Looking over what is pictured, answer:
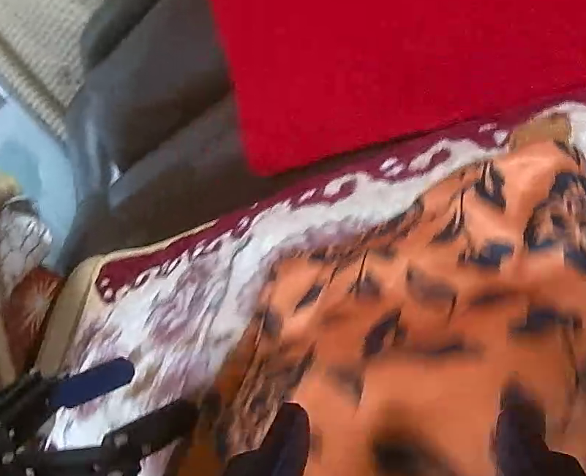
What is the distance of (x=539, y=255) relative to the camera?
0.575ft

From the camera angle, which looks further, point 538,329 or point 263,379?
point 263,379

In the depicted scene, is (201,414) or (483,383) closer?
(483,383)

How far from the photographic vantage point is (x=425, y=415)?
14.4 centimetres

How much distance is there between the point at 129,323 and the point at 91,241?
1.286 feet

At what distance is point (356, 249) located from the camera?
0.27 m

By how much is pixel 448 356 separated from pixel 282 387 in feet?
0.28

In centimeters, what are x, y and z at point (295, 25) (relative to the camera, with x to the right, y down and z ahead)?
(-0.8, -26.2, 51.5)

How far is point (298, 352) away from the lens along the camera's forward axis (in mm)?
228

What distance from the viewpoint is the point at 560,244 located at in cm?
17.2

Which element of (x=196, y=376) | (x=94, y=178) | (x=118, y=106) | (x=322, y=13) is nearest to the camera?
(x=196, y=376)

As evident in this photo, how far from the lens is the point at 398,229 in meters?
0.26

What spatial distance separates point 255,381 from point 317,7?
0.44 meters

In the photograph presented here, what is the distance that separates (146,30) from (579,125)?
71.8cm

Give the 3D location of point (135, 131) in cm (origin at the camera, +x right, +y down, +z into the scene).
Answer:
(-31.6, -21.2, 83.9)

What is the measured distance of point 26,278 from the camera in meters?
0.80

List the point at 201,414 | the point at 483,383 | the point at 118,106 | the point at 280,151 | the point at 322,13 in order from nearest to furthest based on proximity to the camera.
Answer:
the point at 483,383
the point at 201,414
the point at 322,13
the point at 280,151
the point at 118,106

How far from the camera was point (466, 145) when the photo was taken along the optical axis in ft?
1.15

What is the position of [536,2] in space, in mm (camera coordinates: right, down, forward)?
(215, -237, 346)

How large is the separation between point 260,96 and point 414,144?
0.783 feet

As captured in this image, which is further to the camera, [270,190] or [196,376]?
[270,190]

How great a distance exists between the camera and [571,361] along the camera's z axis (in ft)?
0.44

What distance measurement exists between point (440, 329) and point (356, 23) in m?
0.41
